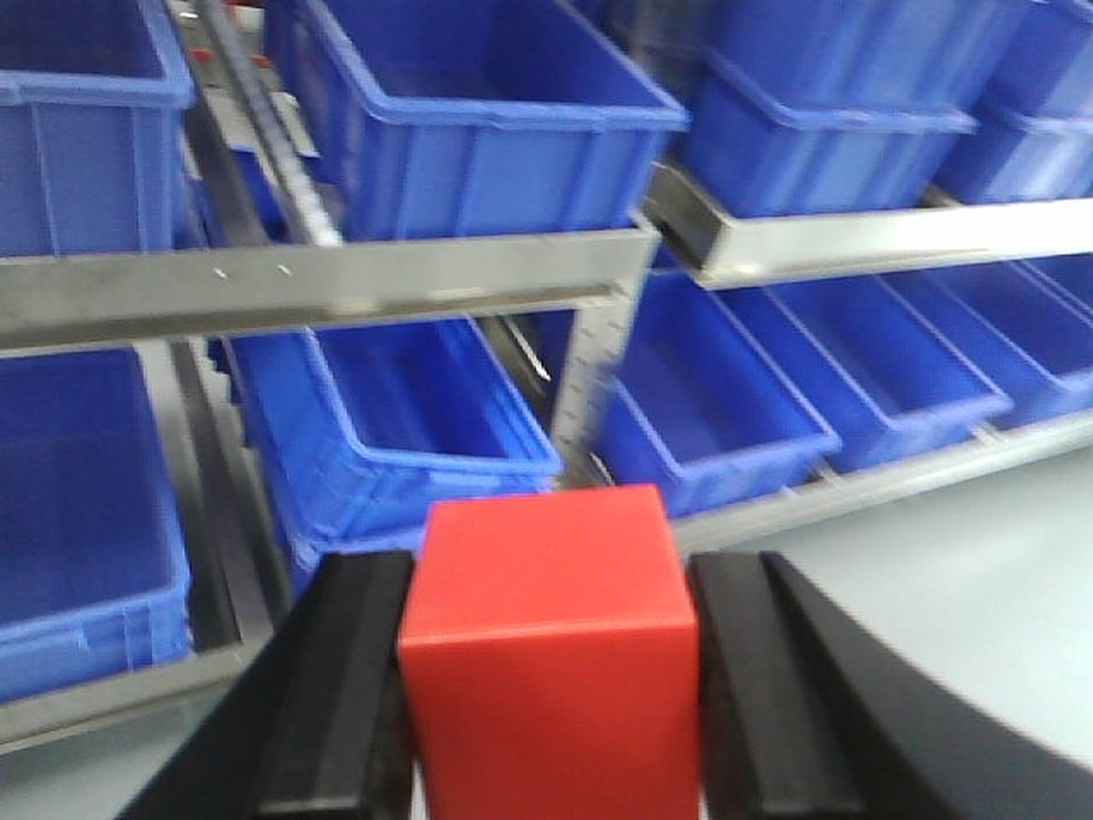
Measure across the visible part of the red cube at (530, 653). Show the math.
Real size ≈ 3.2 cm
Endpoints: (400, 653), (697, 653)
Size in the image = 697 - 400 = 297 px
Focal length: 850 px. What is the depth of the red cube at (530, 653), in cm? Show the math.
Distance from the camera = focal length * real size / size in the image = 850 * 3.2 / 297 = 9.2 cm
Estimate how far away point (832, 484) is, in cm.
152.1
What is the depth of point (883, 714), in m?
0.074
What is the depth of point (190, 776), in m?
0.076
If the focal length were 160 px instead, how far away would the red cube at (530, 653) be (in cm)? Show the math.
Distance from the camera = focal length * real size / size in the image = 160 * 3.2 / 297 = 1.7 cm
